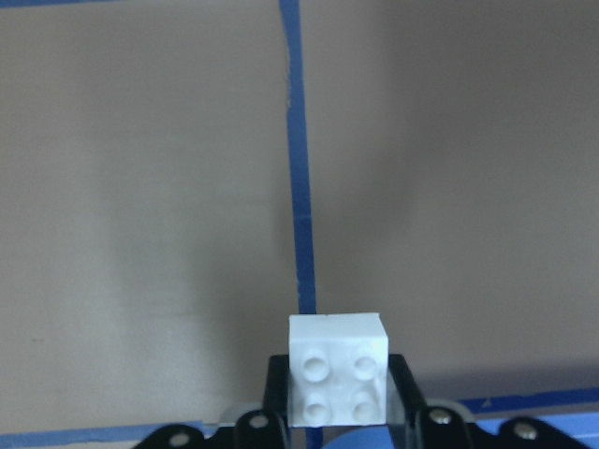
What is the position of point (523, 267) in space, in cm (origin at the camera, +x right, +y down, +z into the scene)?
(12.3, 2.3, 24.2)

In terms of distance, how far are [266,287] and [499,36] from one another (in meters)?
0.177

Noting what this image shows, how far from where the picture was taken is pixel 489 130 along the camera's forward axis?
228 mm

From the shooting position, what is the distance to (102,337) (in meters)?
0.242

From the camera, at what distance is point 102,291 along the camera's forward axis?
23.7 centimetres

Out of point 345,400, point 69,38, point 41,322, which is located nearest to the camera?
point 345,400

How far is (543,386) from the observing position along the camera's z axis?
0.255m

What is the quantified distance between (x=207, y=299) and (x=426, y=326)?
124mm

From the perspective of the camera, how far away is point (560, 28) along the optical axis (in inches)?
8.63

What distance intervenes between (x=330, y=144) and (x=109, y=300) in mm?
147

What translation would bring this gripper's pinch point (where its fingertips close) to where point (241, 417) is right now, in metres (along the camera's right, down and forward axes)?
(-0.028, -0.008, -0.047)

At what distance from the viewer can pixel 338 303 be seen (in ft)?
0.795

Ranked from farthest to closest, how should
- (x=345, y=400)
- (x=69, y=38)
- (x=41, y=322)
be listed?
(x=41, y=322)
(x=69, y=38)
(x=345, y=400)

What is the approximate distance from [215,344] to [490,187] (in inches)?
6.85

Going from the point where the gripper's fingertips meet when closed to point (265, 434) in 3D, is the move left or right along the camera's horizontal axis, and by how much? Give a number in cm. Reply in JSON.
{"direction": "left", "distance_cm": 2.1}

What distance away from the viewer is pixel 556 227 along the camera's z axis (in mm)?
238

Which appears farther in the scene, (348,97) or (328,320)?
(348,97)

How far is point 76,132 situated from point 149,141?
0.037 metres

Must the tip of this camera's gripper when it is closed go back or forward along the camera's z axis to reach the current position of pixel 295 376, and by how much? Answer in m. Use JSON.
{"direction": "back", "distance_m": 0.018}

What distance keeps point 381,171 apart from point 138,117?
129 mm

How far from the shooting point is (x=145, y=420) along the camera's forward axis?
0.828ft

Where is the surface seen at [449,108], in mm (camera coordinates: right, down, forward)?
(77, -61, 225)

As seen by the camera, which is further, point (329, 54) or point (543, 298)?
point (543, 298)

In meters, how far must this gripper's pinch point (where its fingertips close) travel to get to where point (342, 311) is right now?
0.084

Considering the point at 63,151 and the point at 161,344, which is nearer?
the point at 63,151

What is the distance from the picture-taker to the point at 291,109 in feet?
0.730

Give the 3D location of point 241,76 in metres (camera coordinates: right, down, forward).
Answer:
(-0.031, -0.076, 0.219)
